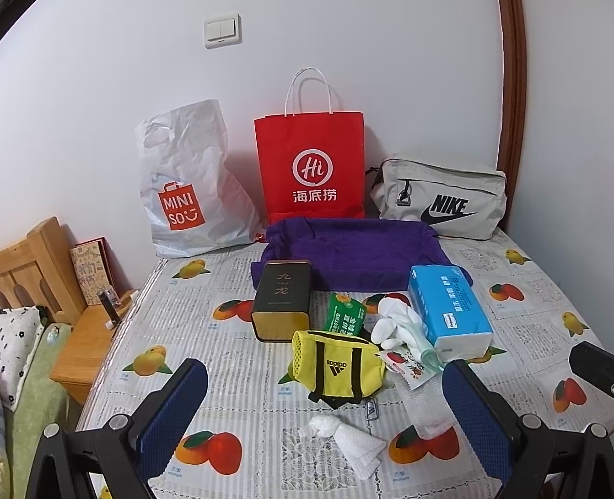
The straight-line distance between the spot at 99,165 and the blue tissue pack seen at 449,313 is 36.4 inches.
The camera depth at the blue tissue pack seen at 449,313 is 13.0 inches.
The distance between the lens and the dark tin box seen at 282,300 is 14.6 inches.
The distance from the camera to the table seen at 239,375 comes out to 13.4 inches.
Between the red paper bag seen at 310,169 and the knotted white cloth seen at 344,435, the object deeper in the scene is the red paper bag.
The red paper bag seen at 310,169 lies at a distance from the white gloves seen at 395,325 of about 15.2 inches.
